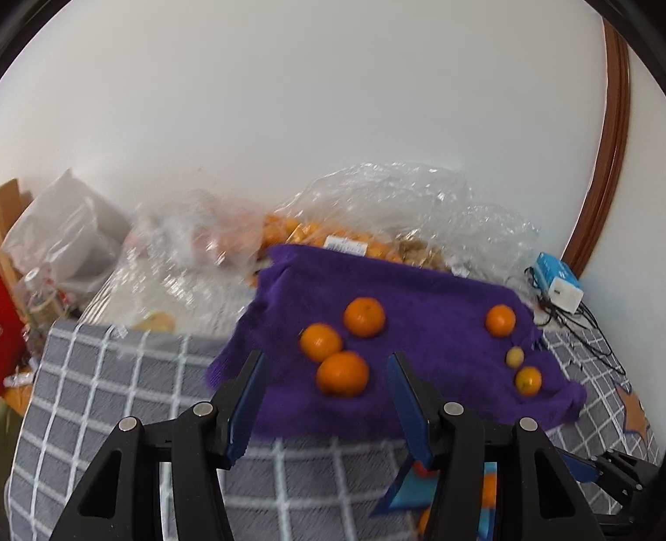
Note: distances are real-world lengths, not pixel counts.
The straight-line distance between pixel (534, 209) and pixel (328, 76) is 0.494m.
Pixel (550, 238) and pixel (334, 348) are 0.626m apart.
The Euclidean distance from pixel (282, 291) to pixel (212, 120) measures 0.308m.
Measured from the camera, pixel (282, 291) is 0.254m away.
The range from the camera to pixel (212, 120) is 0.344m.
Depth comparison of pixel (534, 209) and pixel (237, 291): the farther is pixel (534, 209).
